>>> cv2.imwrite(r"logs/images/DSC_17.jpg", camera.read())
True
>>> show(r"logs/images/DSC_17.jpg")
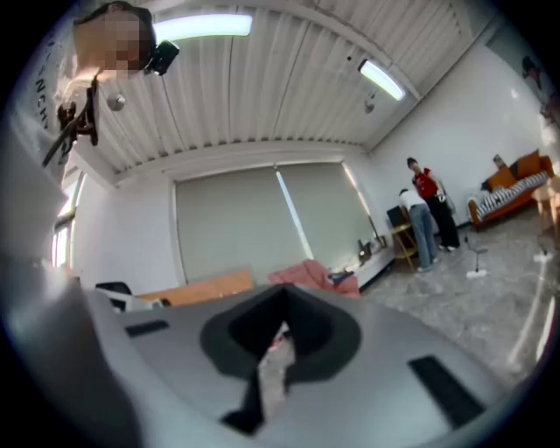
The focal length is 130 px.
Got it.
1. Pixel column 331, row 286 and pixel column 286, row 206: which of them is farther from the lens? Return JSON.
{"result": "pixel column 286, row 206"}
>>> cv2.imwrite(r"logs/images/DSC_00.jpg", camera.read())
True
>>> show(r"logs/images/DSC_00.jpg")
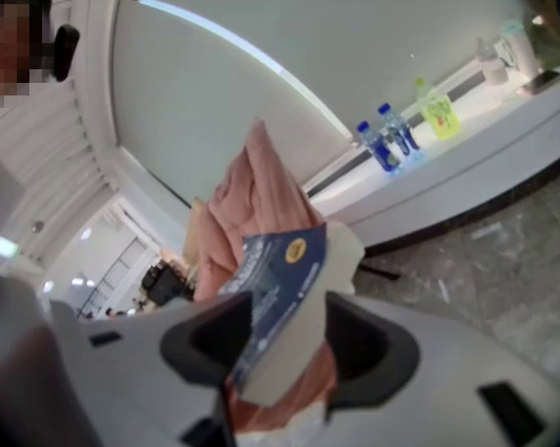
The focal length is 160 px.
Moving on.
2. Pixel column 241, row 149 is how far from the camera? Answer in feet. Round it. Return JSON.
{"result_ft": 3}
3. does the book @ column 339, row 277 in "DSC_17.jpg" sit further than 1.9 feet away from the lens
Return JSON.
{"result": true}
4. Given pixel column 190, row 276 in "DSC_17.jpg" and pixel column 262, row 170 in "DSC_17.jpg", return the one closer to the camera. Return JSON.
{"result": "pixel column 190, row 276 in \"DSC_17.jpg\""}
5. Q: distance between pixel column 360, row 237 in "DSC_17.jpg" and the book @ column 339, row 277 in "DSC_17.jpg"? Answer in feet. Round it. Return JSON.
{"result_ft": 5}
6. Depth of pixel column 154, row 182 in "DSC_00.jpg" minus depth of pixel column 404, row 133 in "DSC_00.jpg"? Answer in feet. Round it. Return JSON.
{"result_ft": 4}
